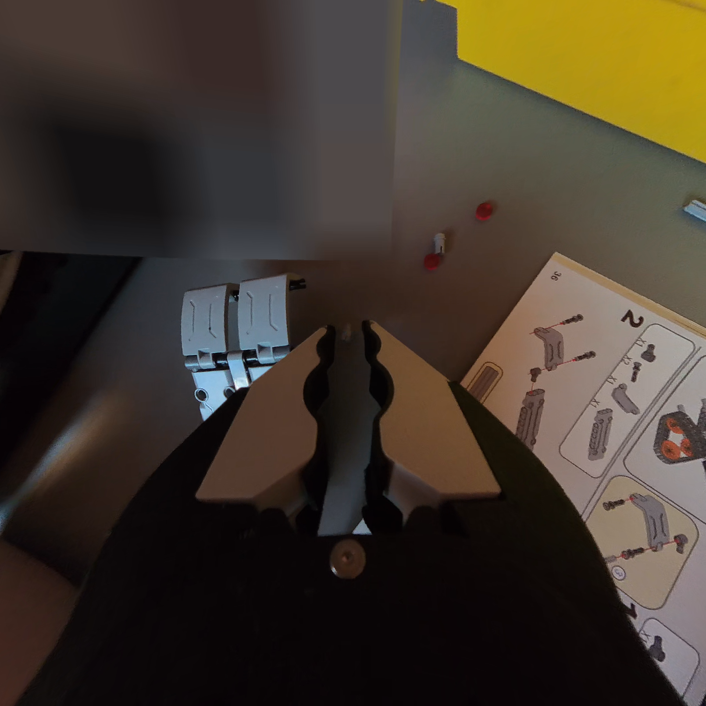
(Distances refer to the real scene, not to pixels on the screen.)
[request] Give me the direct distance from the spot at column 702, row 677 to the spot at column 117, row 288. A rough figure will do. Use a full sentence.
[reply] A straight line from the spot at column 702, row 677 to the spot at column 117, row 288 would be 34 centimetres long.
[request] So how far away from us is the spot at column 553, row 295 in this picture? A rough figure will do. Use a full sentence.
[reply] Measured from the camera, the spot at column 553, row 295 is 14 centimetres away.
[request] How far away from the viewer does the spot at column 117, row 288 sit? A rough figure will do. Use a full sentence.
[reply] The estimated depth of the spot at column 117, row 288 from the camera is 20 centimetres.
